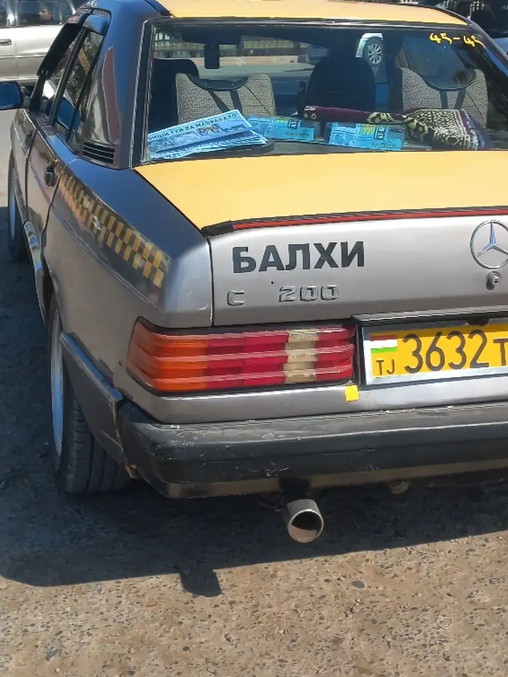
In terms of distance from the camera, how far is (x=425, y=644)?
2682 millimetres

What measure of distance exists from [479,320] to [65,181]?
1516 millimetres

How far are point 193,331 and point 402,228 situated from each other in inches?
22.1

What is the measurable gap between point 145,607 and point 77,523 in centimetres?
50

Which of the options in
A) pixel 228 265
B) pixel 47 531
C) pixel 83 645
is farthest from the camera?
pixel 47 531

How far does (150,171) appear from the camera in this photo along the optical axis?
8.96 ft

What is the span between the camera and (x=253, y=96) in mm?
3317

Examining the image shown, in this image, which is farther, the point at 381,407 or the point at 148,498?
the point at 148,498

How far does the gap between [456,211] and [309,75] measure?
1180mm

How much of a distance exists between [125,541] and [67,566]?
21 cm

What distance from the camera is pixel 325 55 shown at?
11.1 feet

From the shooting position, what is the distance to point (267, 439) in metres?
2.36

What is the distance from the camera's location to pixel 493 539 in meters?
3.20

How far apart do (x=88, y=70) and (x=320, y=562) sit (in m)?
1.89

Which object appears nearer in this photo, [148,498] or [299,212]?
[299,212]

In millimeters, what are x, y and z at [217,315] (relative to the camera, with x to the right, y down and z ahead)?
(-82, -55, 2281)

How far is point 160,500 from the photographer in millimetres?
3379

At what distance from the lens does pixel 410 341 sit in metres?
2.46

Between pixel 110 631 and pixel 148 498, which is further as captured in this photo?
pixel 148 498

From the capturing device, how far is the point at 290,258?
2.29 meters

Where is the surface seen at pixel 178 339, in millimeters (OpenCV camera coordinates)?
(-173, 0, 2294)

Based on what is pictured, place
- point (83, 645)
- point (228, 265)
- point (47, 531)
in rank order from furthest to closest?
point (47, 531), point (83, 645), point (228, 265)

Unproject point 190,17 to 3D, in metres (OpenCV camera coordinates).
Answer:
(-0.21, -1.06, 3.20)
